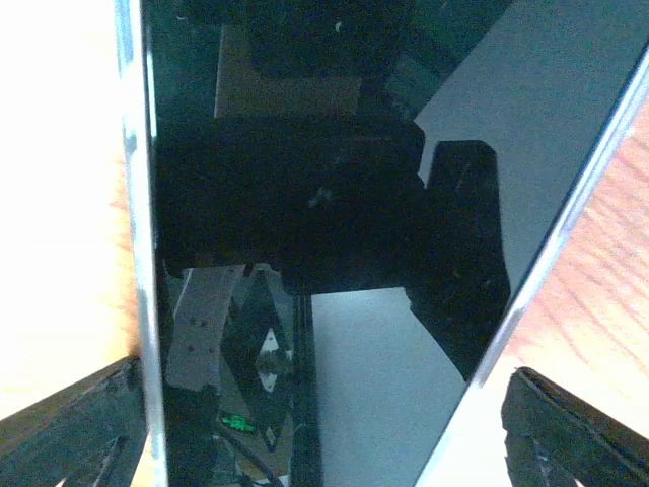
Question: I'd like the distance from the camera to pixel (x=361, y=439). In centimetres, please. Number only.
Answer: 10.5

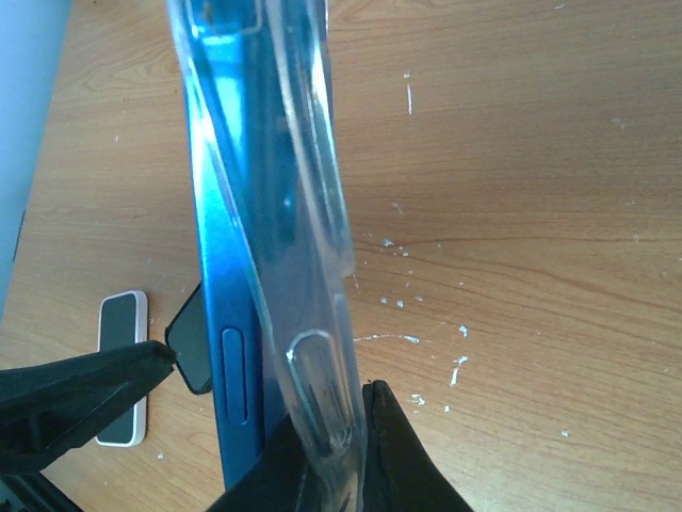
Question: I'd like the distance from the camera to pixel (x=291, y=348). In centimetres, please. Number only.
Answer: 7.1

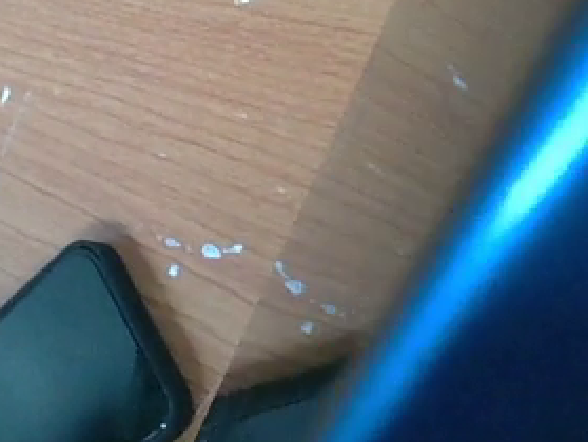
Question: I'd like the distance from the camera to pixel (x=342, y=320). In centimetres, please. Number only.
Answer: 24.1

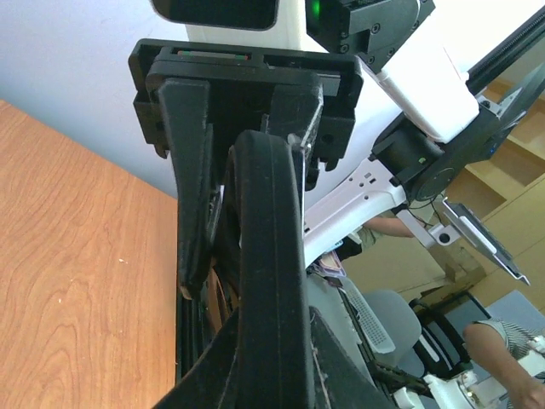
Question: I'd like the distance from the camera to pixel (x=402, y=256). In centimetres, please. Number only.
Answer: 286.9

